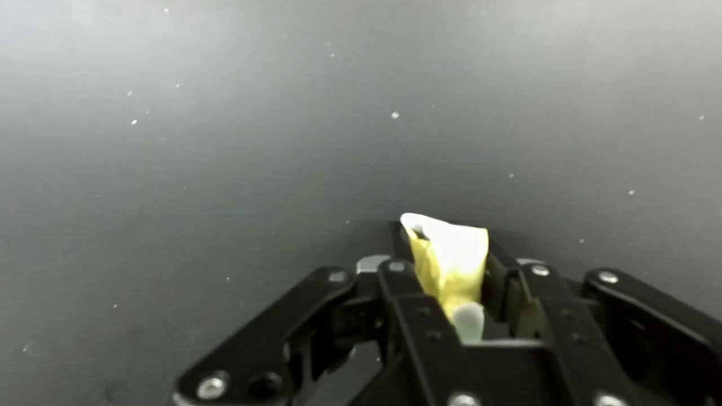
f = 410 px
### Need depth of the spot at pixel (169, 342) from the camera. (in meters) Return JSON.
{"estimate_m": 0.215}

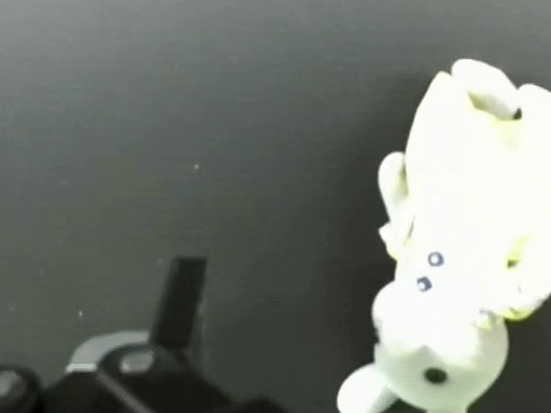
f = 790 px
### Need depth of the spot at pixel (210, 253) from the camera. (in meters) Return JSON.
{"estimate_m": 0.210}

